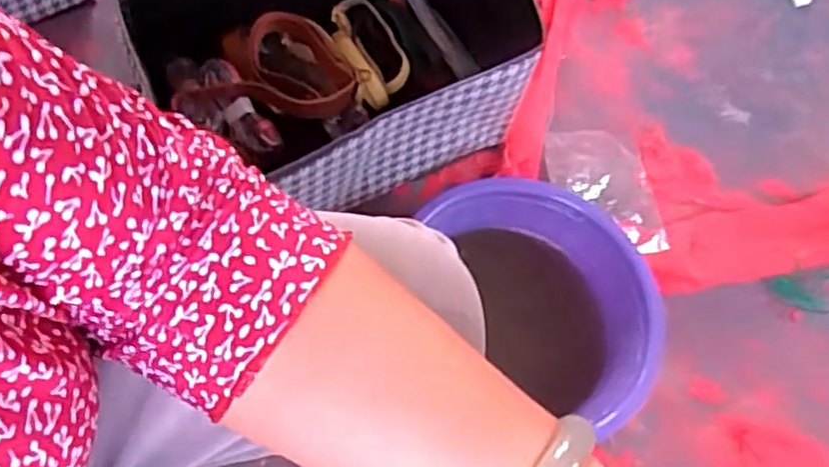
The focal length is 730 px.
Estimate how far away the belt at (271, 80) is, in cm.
90.7
